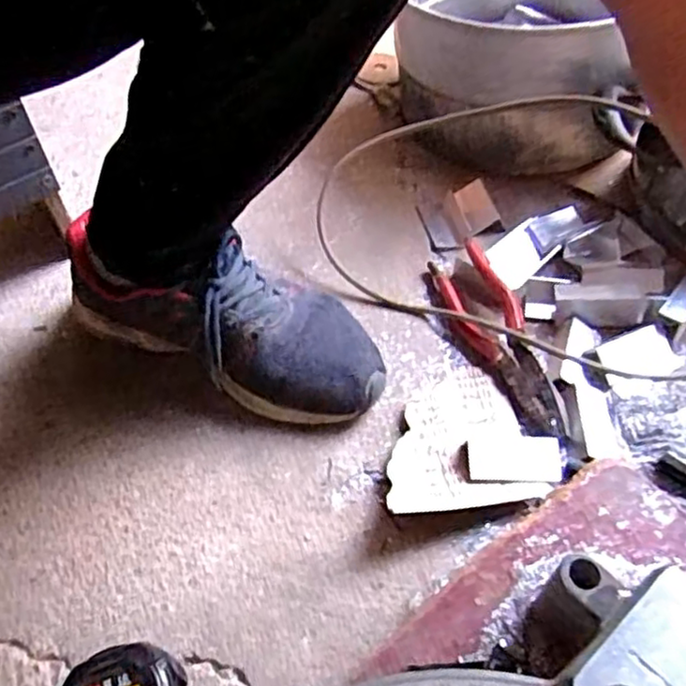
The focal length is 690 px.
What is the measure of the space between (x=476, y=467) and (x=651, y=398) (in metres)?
0.158

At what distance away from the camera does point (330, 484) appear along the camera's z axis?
0.503 m

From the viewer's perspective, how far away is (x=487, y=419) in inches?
20.65

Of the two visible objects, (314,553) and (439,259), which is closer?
(314,553)

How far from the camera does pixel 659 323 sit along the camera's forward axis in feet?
1.863

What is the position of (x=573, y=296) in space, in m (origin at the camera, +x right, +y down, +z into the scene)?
(0.192, -0.039, 0.581)

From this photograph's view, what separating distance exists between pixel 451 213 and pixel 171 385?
1.020 feet

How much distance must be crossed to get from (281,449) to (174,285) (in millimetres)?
145

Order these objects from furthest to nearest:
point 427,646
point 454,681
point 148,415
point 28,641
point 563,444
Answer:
point 148,415
point 563,444
point 28,641
point 427,646
point 454,681

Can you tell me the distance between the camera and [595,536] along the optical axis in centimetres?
43.8

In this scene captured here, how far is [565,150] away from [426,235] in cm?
16.4

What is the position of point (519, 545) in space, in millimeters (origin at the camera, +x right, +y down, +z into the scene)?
(110, 126, 433)

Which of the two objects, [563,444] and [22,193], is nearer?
[563,444]

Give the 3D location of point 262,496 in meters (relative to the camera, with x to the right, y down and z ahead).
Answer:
(-0.058, 0.110, 0.501)

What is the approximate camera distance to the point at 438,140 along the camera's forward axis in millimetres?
721

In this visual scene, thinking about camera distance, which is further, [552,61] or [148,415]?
[552,61]

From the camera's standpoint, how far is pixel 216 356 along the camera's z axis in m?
0.508

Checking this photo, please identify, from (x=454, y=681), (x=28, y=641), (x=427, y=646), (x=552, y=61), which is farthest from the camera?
(x=552, y=61)

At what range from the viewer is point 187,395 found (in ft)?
1.849

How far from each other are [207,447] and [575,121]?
44.8cm

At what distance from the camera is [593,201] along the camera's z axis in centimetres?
68.5

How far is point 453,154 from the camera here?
721mm

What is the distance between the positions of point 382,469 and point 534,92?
1.214ft
